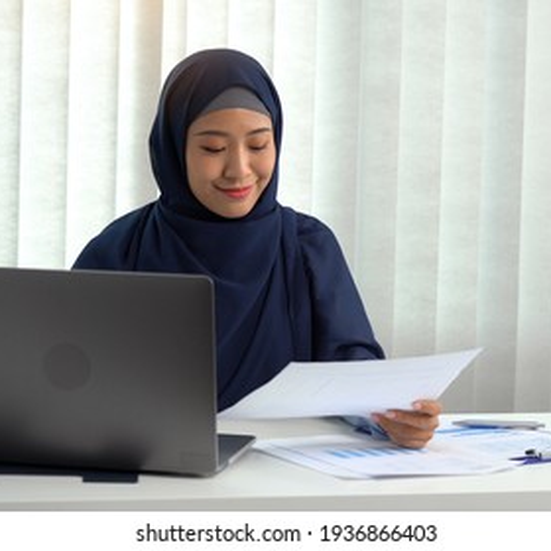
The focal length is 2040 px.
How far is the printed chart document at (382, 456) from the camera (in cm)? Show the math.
Opposite edges: (271, 456), (499, 458)
Physical size: about 30.7 cm
Apparent size = sqrt((499 - 271)^2 + (458 - 456)^2) = 228 px
Depth = focal length * physical size / apparent size = 2040 * 30.7 / 228 = 274.7 cm
